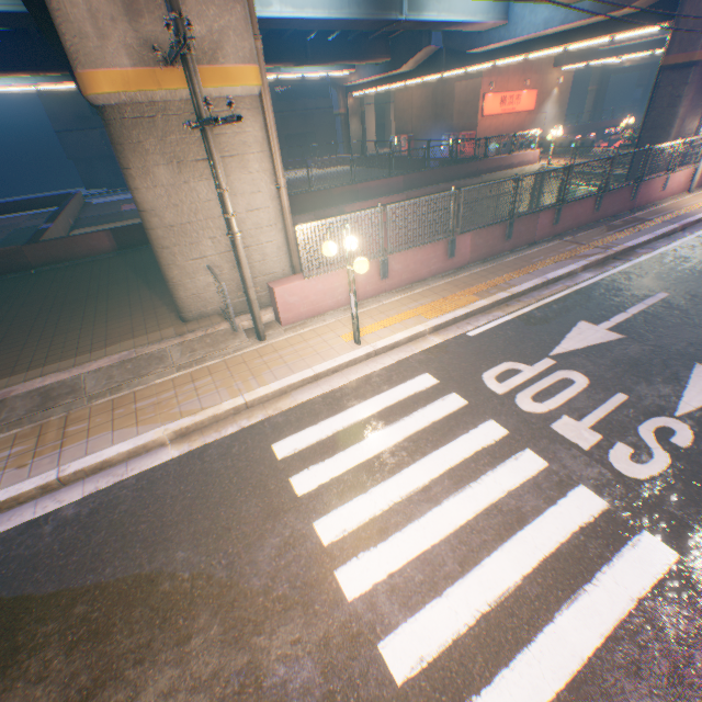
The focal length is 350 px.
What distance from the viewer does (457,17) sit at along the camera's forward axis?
1823cm

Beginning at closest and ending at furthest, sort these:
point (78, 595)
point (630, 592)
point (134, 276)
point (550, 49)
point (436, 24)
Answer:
1. point (630, 592)
2. point (78, 595)
3. point (134, 276)
4. point (436, 24)
5. point (550, 49)

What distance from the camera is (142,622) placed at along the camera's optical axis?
12.1ft

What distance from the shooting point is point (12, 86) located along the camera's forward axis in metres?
22.5

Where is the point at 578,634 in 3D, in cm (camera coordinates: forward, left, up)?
(328, -212, -265)

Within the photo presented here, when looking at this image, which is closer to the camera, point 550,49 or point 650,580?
point 650,580

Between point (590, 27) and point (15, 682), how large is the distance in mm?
28724

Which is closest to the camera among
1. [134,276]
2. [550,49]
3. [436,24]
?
[134,276]

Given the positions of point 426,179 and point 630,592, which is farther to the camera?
point 426,179

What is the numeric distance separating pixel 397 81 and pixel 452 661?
123 ft

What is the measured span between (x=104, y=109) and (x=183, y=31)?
2423 millimetres

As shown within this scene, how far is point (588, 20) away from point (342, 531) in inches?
964

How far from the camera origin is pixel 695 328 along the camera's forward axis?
23.7ft

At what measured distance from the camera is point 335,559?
403 cm

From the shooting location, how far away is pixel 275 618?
3605mm

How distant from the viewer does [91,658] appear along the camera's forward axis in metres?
3.46

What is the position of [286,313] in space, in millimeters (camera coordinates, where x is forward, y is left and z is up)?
(8250, 1508, 889)

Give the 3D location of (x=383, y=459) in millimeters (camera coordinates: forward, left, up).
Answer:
(5168, -476, -1591)

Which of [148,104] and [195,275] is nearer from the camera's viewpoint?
[148,104]

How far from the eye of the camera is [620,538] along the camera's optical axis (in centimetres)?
396

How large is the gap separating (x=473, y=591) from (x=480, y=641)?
0.41m

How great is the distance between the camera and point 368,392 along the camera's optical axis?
21.2 ft

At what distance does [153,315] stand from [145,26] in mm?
5900
